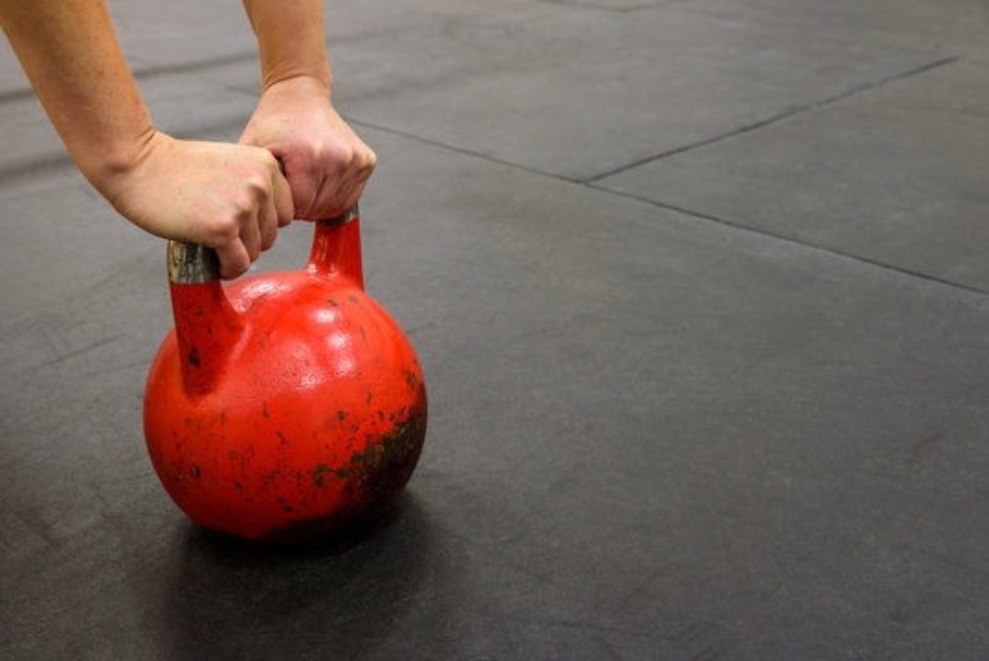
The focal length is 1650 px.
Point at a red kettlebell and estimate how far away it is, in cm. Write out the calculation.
Location: (285, 395)
Edge pixels: (288, 538), (318, 223)
Apparent size = √((318 - 288)² + (538 - 223)²) = 316 px
Real size ≈ 24.1 cm
Distance from the camera = focal length × real size / apparent size = 1650 × 24.1 / 316 = 125.8 cm
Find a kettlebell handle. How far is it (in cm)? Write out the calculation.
Location: (210, 261)
Edge pixels: (169, 270), (358, 213)
Apparent size = √((358 - 169)² + (270 - 213)²) = 197 px
Real size ≈ 14.3 cm
Distance from the camera = focal length × real size / apparent size = 1650 × 14.3 / 197 = 119.8 cm
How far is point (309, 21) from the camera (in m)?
1.260
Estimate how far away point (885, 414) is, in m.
1.535
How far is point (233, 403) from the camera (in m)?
1.230
